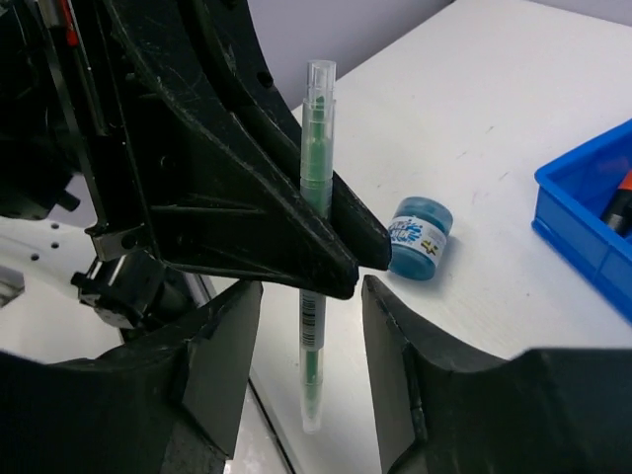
camera proximity the surface at (571, 278) vs the surface at (170, 84) - The surface at (170, 84).
the surface at (20, 35) or the surface at (466, 320) nearer camera - The surface at (20, 35).
the surface at (279, 269) z distance from camera - 131 millimeters.
the surface at (450, 346) depth estimate - 81 millimeters.
the surface at (167, 449) depth (from camera) - 69 millimeters.
